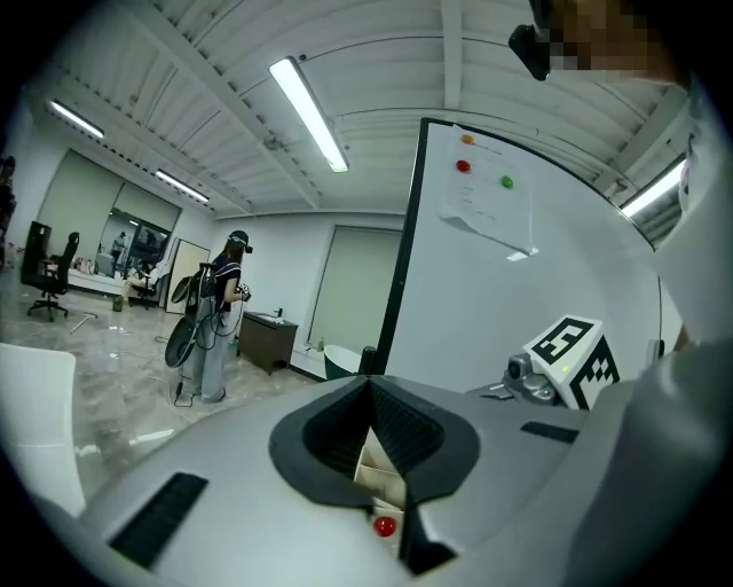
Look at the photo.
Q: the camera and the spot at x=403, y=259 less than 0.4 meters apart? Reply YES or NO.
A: YES
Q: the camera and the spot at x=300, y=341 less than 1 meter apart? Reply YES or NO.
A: NO
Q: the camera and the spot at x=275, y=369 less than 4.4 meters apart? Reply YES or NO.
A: YES
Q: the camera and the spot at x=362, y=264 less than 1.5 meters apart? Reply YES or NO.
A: NO
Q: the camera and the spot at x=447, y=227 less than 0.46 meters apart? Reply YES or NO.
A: YES
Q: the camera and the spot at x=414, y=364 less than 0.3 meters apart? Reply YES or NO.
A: YES
